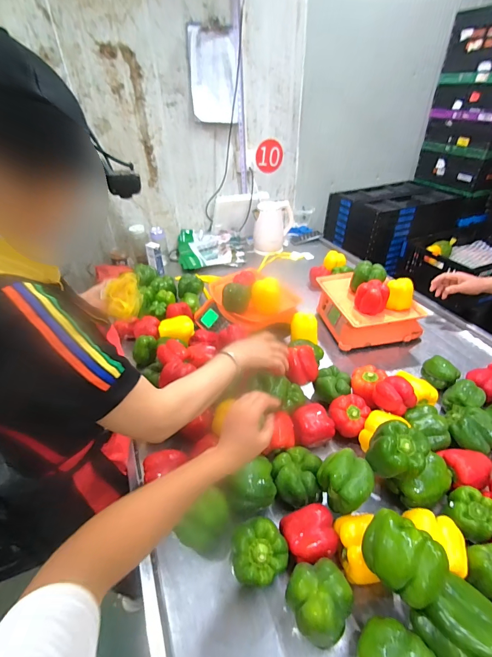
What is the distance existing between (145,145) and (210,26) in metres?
0.472

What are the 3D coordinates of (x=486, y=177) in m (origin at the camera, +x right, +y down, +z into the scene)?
(1.152, -0.722, 1.526)

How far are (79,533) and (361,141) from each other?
1.896 meters

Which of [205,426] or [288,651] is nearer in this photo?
[288,651]

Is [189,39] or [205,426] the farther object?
[189,39]

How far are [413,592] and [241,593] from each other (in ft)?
0.873

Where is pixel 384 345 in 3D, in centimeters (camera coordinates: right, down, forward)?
(42.8, 5.2, 98.6)

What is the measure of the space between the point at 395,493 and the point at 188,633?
1.388 ft

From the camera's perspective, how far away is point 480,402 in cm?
74.3

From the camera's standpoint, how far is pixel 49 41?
1.039 metres

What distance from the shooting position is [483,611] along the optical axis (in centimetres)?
42.4

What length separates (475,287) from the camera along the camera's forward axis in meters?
0.976

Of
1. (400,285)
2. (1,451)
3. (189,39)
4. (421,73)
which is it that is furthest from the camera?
(421,73)

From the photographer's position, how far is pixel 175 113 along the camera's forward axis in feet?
4.136

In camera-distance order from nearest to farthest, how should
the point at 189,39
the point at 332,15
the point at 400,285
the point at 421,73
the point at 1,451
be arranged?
the point at 1,451, the point at 400,285, the point at 189,39, the point at 332,15, the point at 421,73

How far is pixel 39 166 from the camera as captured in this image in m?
0.413

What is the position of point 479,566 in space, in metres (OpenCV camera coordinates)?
(0.350, 0.356, 0.478)

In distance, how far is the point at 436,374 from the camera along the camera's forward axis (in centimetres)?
81.5

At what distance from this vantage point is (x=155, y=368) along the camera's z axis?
0.834 m

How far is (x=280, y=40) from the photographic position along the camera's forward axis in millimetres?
1236

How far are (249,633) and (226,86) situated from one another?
1.595m

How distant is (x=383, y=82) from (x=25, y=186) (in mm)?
1719

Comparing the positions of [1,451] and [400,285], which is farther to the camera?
[400,285]
